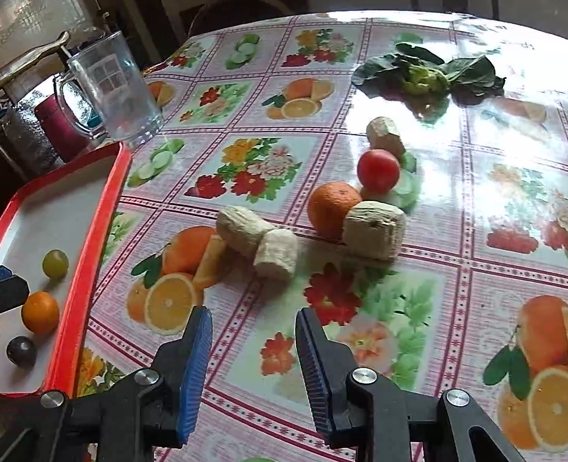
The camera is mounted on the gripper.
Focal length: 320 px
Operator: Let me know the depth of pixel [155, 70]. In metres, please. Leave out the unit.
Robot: 0.476
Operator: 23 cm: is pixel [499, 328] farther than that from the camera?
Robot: No
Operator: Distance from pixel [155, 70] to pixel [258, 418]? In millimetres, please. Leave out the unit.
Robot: 544
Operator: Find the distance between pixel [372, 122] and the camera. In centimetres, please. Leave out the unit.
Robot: 25.1
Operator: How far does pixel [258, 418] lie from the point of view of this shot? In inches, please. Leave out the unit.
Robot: 5.6
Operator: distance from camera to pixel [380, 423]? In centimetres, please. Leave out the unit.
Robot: 6.1
